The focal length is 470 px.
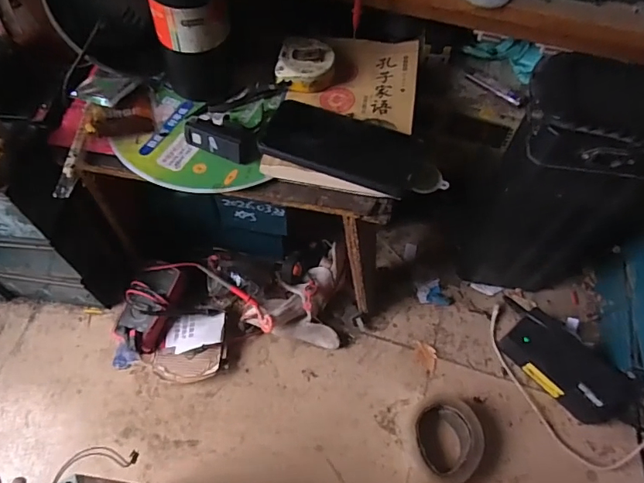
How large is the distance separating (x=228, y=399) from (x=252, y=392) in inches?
1.40

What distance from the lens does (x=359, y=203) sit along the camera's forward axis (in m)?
0.494

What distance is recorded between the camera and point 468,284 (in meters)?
0.768

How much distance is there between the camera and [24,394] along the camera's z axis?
2.169ft

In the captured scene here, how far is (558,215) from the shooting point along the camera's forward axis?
55.6 cm

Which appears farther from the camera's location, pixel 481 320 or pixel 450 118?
pixel 481 320

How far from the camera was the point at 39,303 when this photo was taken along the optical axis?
726 millimetres

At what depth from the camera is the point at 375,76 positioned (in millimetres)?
563

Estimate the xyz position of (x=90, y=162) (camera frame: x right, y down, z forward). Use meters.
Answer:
(-0.254, -0.087, 0.505)

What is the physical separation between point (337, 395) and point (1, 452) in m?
0.466

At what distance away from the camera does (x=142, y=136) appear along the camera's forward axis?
52.3cm

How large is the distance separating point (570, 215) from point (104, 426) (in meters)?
0.661

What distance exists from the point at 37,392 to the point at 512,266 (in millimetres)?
709

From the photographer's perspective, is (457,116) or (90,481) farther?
(457,116)

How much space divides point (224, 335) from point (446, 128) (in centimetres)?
43.5

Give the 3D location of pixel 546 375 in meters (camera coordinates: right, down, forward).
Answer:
(0.311, 0.187, 0.674)

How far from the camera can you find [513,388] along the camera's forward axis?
689 mm

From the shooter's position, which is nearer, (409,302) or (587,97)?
(587,97)

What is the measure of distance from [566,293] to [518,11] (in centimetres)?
45.3

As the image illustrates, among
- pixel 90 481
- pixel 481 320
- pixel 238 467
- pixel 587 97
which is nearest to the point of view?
pixel 90 481

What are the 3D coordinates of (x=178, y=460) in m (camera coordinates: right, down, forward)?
(-0.191, 0.291, 0.618)

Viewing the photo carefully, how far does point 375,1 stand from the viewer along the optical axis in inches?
21.76

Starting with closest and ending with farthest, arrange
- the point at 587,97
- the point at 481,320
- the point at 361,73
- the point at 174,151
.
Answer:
the point at 587,97 → the point at 174,151 → the point at 361,73 → the point at 481,320
